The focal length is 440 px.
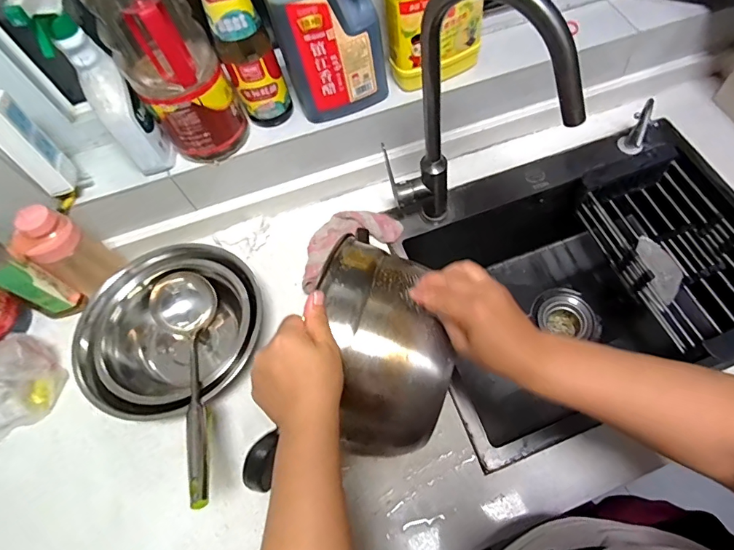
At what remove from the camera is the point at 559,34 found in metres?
0.38

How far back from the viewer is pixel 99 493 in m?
0.60

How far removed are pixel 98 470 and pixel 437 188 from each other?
604 mm

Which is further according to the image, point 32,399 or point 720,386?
point 32,399

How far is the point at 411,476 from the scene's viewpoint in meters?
0.56

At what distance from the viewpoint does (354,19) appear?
58.7cm

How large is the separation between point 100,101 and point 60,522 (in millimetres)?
522

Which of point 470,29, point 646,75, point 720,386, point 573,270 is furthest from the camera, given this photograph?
point 573,270

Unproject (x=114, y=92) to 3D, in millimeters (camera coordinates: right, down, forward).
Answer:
(-307, -226, 584)

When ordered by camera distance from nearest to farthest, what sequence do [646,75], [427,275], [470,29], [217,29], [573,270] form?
1. [427,275]
2. [217,29]
3. [470,29]
4. [646,75]
5. [573,270]

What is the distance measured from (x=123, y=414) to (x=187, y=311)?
0.549ft

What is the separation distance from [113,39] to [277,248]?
1.121 feet

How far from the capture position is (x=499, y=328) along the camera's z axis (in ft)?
1.22

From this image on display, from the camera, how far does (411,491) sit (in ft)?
1.82

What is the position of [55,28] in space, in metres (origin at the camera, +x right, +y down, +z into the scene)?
(-0.334, -0.267, 0.521)

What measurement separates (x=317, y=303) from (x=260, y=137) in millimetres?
385

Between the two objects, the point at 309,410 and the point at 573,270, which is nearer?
the point at 309,410

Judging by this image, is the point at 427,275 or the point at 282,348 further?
the point at 427,275

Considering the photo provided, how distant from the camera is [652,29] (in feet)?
2.28

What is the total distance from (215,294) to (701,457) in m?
0.62

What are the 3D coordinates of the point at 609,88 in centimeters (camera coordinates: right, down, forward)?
(44.5, -34.3, 76.8)

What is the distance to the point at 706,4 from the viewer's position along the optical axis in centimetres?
67.9

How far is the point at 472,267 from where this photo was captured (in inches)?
16.48
